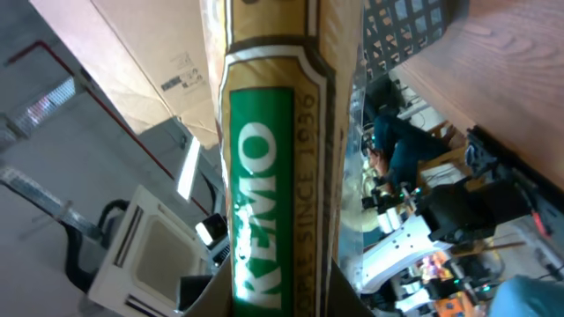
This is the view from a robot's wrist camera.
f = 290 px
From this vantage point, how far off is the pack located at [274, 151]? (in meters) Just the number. 0.06
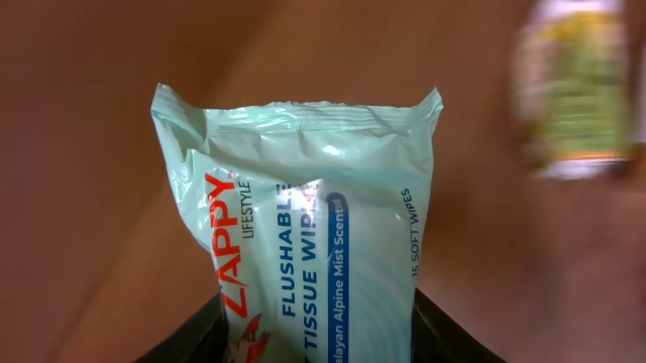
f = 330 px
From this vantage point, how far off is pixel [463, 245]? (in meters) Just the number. 0.27
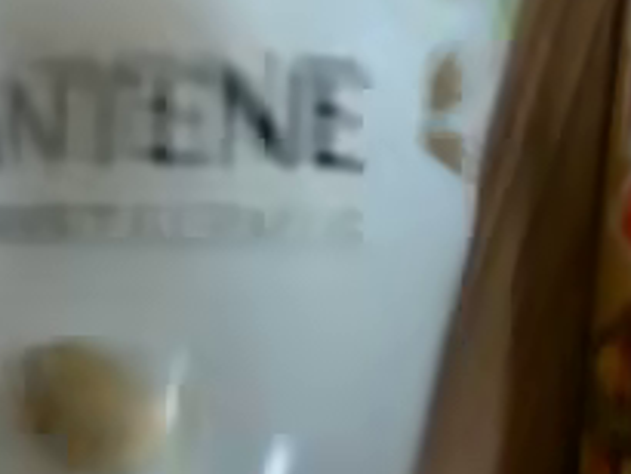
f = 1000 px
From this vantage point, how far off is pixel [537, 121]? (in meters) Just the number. 0.22
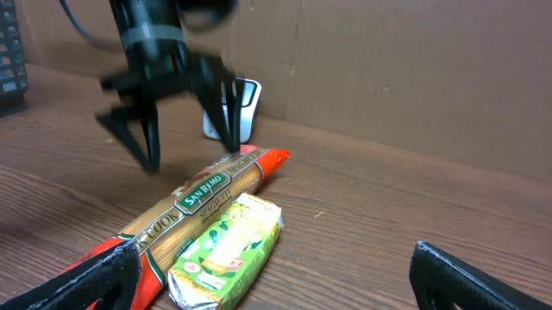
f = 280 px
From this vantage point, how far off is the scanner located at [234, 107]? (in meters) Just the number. 0.27
